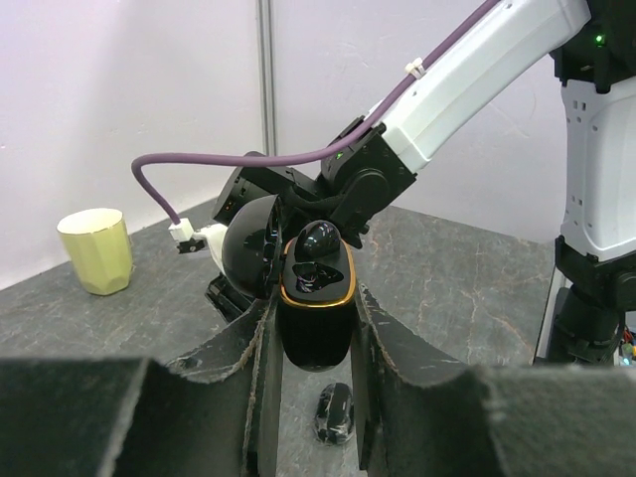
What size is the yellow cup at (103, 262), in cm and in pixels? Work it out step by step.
Actual size ~ 12.8 cm
Edges: (86, 209), (113, 292)
Size in pixels = sqrt((113 - 86)**2 + (292 - 209)**2) = 87 px
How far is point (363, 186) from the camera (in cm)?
31.2
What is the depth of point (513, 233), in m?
0.81
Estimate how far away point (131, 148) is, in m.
0.74
